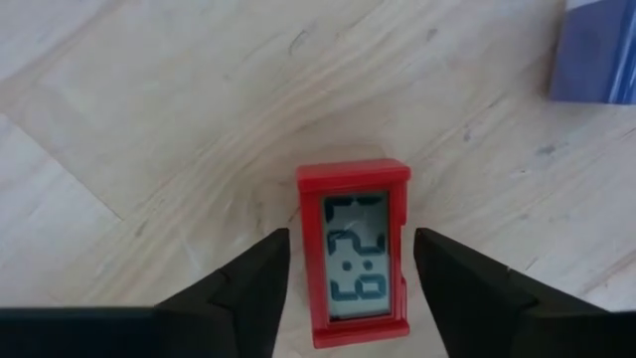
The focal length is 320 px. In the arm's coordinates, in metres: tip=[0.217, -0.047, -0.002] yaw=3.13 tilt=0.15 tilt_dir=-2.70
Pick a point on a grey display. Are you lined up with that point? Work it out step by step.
Grey display: at (354, 213)
Spot straight below the gripper: (350, 239)
Offset right in the image ~ -0.001 m
Offset up in the image ~ 0.013 m
Image right, in the arm's axes = (cos(yaw), sin(yaw)) = (cos(3.13), sin(3.13)) = (-1.000, 0.012)
Image up, in the arm's axes = (-sin(yaw), cos(yaw)) = (-0.012, -1.000)
Move = offset right * image right + offset up * image up = -0.001 * (-1.000, 0.012) + 0.013 * (-0.012, -1.000) = (0.001, -0.013) m
Target = tip + move = (0.217, -0.047) + (0.001, -0.013) = (0.218, -0.060) m
Distance to move = sqrt(0.001**2 + (-0.013)**2) = 0.013 m
Lined up (within 0.02 m)? 0.013 < 0.02, so yes
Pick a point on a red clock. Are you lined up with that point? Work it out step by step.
Red clock: at (352, 190)
Spot straight below the gripper: (350, 239)
Offset right in the image ~ -0.002 m
Offset up in the image ~ 0.021 m
Image right, in the arm's axes = (cos(yaw), sin(yaw)) = (cos(3.13), sin(3.13)) = (-1.000, 0.012)
Image up, in the arm's axes = (-sin(yaw), cos(yaw)) = (-0.012, -1.000)
Move = offset right * image right + offset up * image up = -0.002 * (-1.000, 0.012) + 0.021 * (-0.012, -1.000) = (0.002, -0.021) m
Target = tip + move = (0.217, -0.047) + (0.002, -0.021) = (0.219, -0.068) m
Distance to move = sqrt(0.002**2 + (-0.021)**2) = 0.021 m
Lined up (within 0.02 m)? 0.021 >= 0.02, so no
